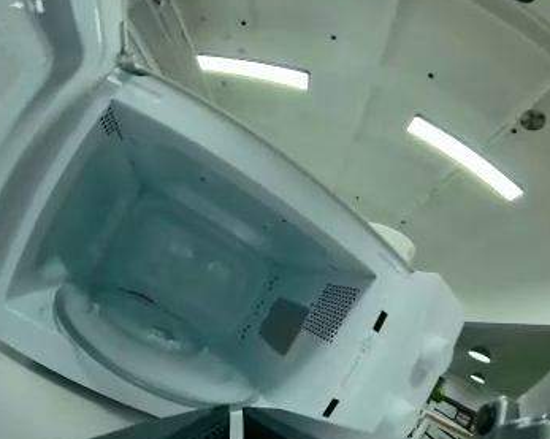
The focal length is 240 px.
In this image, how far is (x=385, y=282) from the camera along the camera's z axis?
0.228 m

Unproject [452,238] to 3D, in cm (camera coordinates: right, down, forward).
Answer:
(327.5, 18.5, 402.9)

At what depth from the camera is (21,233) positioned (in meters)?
0.109

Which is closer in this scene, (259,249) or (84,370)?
(84,370)

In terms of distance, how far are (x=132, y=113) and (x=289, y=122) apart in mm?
3898

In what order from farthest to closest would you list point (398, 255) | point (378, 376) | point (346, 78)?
point (346, 78), point (398, 255), point (378, 376)

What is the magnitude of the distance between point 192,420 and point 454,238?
5.146 m

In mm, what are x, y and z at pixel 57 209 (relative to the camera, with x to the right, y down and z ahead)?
(-167, -18, 145)

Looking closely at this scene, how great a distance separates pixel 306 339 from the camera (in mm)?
248

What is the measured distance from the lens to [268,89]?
3363mm

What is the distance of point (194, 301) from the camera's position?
391mm

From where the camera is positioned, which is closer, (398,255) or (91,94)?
(91,94)

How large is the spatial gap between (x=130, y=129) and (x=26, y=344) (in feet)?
0.627

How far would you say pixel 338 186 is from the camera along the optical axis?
4585 millimetres

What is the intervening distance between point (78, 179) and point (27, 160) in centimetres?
6.5

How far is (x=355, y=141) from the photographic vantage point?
3.532 m

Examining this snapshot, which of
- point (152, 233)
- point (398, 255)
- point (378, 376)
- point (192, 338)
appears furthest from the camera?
point (152, 233)

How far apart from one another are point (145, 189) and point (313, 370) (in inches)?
14.14

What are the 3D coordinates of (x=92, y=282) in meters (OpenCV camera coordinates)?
(-0.266, 0.080, 0.279)

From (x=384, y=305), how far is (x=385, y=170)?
12.831ft

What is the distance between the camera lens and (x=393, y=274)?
23.3cm

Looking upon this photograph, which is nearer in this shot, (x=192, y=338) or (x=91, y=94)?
(x=91, y=94)

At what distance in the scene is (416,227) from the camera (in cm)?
436.9
